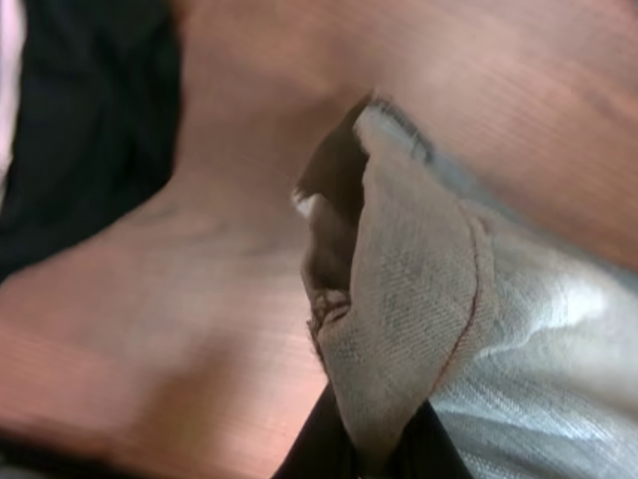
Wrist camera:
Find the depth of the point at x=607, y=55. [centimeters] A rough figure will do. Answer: 24 cm
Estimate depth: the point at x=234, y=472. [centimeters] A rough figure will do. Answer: 37 cm
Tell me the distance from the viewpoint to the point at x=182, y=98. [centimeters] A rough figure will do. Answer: 27 cm
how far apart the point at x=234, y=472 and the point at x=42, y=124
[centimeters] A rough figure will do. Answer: 27 cm
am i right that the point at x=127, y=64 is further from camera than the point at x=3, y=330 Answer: no
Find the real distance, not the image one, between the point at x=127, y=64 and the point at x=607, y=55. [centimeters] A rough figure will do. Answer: 25 cm
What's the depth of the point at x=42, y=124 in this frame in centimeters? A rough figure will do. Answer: 26 cm
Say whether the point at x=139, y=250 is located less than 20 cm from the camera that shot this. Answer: no
